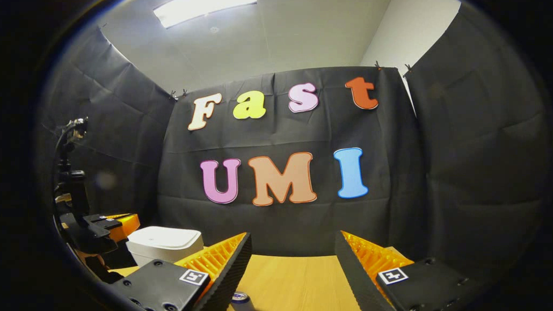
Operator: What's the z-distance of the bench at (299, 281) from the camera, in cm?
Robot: 53.0 cm
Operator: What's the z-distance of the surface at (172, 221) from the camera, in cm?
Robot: 102.7 cm
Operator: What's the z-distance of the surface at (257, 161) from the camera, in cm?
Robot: 99.2 cm
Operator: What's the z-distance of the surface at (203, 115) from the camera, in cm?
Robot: 125.9 cm
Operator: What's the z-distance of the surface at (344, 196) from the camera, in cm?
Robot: 82.0 cm
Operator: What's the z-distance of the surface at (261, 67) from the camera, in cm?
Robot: 233.1 cm
